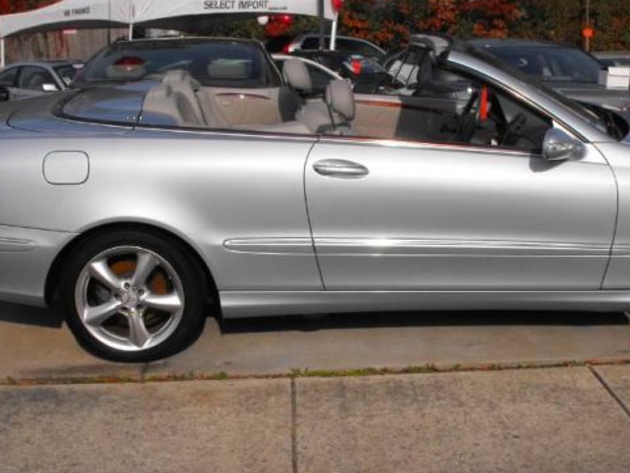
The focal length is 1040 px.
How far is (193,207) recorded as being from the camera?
4.77 m

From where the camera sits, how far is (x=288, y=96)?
250 inches

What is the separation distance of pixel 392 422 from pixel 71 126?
82.1 inches

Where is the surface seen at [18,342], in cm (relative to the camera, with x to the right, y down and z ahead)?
(-147, 53, 530)

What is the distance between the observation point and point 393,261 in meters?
4.84

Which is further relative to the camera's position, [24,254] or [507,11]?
[507,11]

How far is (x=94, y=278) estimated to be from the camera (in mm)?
4883

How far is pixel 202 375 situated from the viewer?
480 centimetres

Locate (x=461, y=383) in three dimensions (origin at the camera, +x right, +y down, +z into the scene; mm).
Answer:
(656, 657, 4622)

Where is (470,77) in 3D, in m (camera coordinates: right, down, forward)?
(0.76, -0.77, 5.05)

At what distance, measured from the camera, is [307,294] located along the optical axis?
4911mm

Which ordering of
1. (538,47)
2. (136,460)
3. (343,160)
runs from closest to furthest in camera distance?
(136,460) < (343,160) < (538,47)

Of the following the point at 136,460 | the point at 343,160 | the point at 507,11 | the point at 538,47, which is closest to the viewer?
the point at 136,460

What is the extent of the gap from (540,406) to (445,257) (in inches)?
33.3

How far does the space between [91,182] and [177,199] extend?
393mm

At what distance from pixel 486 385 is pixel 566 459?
2.42 feet

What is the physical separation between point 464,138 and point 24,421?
8.29ft

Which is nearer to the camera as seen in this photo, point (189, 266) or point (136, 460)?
point (136, 460)

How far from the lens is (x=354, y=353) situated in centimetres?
503

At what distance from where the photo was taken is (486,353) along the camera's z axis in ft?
16.3

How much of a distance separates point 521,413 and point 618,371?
0.70 metres

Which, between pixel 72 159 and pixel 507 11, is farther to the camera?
pixel 507 11

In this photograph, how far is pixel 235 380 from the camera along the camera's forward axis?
4.75m
